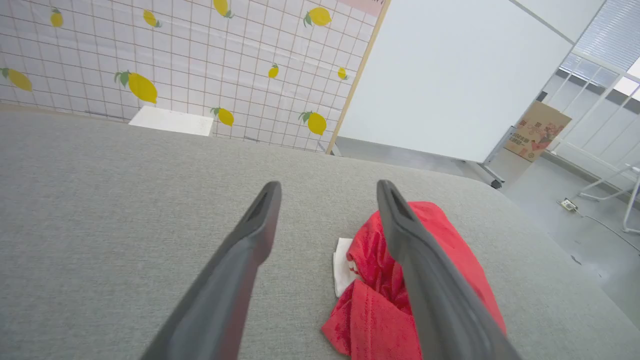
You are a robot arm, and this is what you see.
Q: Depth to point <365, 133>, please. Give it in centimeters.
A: around 122.7 cm
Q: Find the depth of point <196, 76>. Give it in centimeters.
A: around 75.8 cm
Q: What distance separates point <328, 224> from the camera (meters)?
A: around 0.303 m
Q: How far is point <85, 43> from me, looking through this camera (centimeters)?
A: around 63.8 cm
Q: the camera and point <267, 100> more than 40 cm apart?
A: yes
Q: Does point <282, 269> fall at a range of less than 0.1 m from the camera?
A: no
